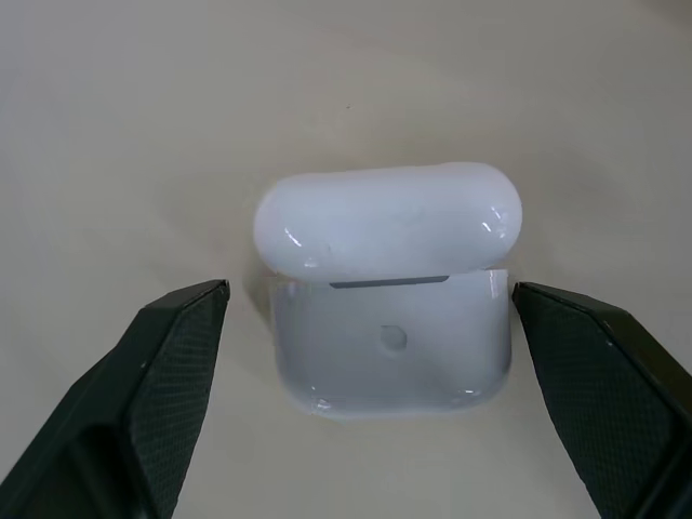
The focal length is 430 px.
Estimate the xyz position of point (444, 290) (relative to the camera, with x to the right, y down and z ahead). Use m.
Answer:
(0.020, 0.006, 0.085)

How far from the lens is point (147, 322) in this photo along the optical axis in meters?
0.071

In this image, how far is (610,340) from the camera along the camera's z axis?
0.221ft

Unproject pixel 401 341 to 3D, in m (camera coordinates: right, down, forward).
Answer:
(0.011, 0.016, 0.086)

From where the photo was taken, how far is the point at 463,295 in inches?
3.37

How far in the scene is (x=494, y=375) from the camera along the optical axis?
0.089 metres

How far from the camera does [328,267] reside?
7.8 cm

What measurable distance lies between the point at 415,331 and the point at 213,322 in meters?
0.045

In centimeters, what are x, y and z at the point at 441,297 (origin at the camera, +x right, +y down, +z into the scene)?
(1.9, 0.7, 8.5)

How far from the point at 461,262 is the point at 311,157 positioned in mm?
46

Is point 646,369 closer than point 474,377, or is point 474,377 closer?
point 646,369

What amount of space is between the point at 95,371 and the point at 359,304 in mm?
46

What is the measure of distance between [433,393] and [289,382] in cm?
3.1

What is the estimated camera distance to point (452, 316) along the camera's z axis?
0.281 feet

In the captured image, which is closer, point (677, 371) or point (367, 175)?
point (677, 371)

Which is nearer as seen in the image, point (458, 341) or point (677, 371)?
point (677, 371)

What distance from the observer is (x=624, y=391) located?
0.209ft

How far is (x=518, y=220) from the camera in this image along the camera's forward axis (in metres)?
0.083

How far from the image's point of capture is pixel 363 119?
0.343ft

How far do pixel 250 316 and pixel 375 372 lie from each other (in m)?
0.034
